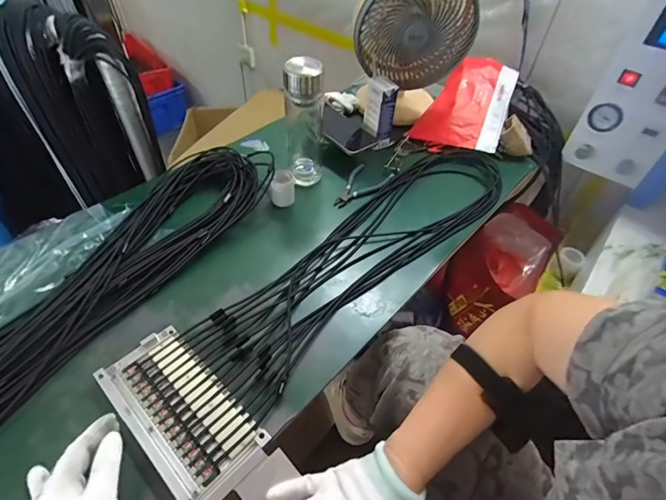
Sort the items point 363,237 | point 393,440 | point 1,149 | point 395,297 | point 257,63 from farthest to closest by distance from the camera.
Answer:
1. point 257,63
2. point 1,149
3. point 363,237
4. point 395,297
5. point 393,440

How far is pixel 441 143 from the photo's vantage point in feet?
2.582

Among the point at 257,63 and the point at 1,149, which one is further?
the point at 257,63

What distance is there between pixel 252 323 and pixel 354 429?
1.386 ft

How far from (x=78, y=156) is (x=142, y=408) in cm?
49.9

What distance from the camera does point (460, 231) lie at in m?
0.649

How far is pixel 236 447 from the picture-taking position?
1.321 ft

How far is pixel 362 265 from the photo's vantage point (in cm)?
59.1

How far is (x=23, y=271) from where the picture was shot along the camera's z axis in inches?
21.47

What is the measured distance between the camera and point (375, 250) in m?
0.612

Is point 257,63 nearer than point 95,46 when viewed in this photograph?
No

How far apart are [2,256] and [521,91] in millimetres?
1042

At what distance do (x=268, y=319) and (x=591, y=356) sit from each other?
349 mm

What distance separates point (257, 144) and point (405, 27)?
356 mm

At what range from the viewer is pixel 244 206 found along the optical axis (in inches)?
25.26

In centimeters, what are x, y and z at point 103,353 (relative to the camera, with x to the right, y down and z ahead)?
(-28.9, 13.0, 47.5)

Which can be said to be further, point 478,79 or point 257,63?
point 257,63

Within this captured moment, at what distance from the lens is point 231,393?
0.440 meters

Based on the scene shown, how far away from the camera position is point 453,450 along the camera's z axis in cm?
38.5

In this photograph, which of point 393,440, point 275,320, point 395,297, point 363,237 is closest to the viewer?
point 393,440

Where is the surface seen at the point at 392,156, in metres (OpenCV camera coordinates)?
(0.120, -0.187, 0.758)

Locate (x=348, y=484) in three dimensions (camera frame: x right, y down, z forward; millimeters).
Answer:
(15, 234, 377)

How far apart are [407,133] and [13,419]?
776mm
